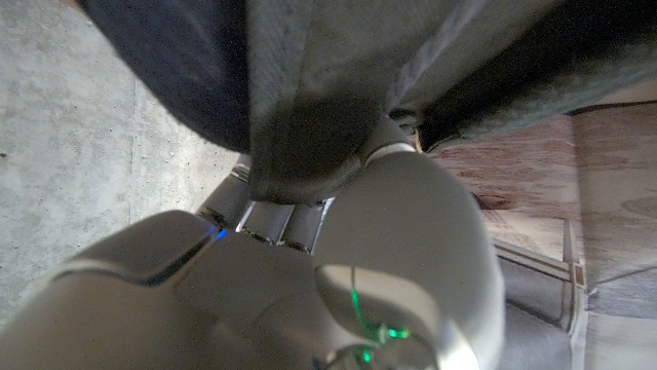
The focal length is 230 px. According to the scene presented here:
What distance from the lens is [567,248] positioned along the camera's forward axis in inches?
11.39

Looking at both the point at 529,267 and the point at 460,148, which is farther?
the point at 460,148

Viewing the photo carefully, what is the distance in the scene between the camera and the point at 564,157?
0.310 metres

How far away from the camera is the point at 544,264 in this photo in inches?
11.60

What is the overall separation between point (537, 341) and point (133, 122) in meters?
0.611

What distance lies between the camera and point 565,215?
0.973 feet

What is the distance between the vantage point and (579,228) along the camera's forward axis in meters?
0.289

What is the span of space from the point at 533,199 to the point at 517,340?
17.4 cm

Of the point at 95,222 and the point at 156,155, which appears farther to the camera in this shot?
the point at 156,155

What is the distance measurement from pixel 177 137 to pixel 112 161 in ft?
0.376

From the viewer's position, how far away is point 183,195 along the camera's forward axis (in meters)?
0.428

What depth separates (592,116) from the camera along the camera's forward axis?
0.308 meters

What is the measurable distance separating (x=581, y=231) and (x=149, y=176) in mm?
608

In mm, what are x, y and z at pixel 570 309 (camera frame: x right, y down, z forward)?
(303, 136, 280)

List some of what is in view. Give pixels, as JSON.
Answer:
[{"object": "grey handle strap", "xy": [307, 113]}]

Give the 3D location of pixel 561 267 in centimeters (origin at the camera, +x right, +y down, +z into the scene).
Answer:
(29.9, 9.0, 28.8)

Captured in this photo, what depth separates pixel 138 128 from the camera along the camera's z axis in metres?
0.337
